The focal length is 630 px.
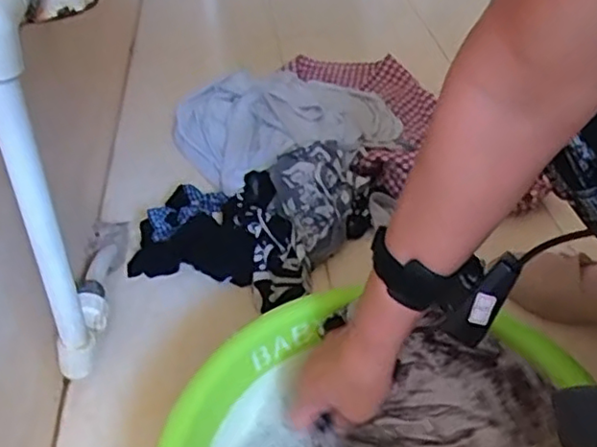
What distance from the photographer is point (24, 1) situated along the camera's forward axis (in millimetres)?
432

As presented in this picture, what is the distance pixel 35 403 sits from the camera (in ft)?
1.932

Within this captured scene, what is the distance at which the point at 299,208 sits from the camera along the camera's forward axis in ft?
2.580

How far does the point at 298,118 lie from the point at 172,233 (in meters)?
0.277

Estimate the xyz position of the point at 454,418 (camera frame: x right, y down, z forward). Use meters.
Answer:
(0.116, 0.145, 0.470)

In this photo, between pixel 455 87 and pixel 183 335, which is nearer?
pixel 455 87

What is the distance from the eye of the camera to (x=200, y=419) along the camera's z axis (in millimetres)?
501

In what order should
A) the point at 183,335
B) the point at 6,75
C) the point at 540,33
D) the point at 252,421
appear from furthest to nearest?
the point at 183,335 > the point at 252,421 > the point at 6,75 > the point at 540,33

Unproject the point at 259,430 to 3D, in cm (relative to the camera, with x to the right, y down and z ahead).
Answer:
(-3.5, 18.4, 56.0)

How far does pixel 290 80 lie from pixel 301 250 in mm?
363

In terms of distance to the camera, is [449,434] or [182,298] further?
[182,298]

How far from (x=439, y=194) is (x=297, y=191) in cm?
42.3

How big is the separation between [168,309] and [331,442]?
289 mm

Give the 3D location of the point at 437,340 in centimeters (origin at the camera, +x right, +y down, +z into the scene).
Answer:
(10.9, 9.2, 49.6)

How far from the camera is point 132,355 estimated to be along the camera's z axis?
69.6 centimetres

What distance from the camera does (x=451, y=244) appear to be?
40.8 centimetres

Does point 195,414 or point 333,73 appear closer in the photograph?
point 195,414

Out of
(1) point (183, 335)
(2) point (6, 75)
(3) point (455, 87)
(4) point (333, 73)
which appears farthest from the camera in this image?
(4) point (333, 73)

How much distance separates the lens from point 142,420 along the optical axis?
636 mm

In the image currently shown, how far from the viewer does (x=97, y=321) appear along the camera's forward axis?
66.3cm

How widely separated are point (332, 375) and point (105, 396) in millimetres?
289

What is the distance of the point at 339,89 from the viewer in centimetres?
105.2

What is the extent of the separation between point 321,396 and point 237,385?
3.26 inches
